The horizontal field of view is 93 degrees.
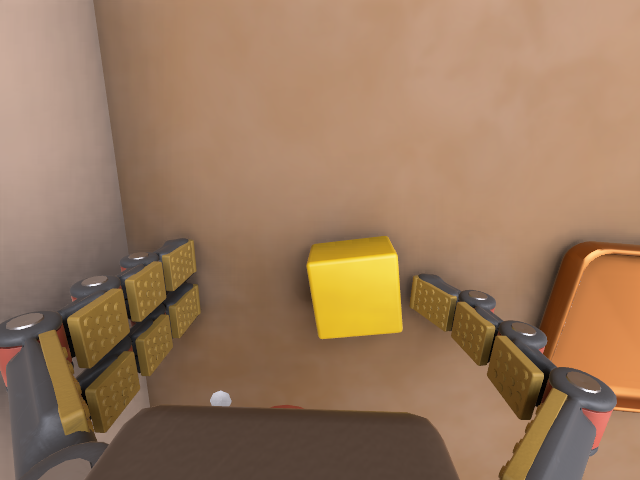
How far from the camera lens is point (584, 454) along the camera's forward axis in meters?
0.073

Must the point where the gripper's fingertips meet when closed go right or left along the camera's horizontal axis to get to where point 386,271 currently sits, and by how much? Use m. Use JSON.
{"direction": "right", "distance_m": 0.032}

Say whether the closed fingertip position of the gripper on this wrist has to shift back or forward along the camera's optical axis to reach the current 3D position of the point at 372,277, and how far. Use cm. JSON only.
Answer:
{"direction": "back", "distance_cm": 3.5}

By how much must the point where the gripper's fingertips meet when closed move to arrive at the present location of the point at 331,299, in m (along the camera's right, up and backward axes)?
(0.009, -0.004, 0.030)

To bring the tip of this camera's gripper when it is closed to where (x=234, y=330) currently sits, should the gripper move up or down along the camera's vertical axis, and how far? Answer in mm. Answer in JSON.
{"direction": "down", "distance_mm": 30}

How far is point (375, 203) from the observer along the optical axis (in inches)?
5.94

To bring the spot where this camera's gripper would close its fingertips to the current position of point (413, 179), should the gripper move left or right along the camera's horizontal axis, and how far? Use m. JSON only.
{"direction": "right", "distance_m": 0.049}

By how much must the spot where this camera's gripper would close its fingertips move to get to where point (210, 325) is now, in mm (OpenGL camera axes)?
(-61, -27, -11)

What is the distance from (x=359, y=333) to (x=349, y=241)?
4.4cm

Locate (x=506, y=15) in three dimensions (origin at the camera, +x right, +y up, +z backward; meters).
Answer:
(0.076, 0.091, -0.124)

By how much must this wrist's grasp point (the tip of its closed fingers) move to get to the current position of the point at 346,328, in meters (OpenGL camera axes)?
(0.016, -0.018, 0.026)

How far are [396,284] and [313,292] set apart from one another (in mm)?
37

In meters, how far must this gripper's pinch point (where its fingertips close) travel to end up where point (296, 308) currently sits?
0.019

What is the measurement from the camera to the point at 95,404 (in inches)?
3.84

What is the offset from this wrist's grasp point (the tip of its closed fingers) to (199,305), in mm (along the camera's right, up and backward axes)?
(-64, -14, -4)

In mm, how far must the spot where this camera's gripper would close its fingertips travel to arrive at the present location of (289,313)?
24

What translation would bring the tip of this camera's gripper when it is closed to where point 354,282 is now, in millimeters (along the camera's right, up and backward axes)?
(19, 4, 33)

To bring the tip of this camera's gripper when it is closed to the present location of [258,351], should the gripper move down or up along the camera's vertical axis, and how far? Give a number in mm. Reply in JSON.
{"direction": "down", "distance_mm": 44}

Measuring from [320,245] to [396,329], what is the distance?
54 millimetres

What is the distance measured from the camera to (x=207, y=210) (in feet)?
0.515
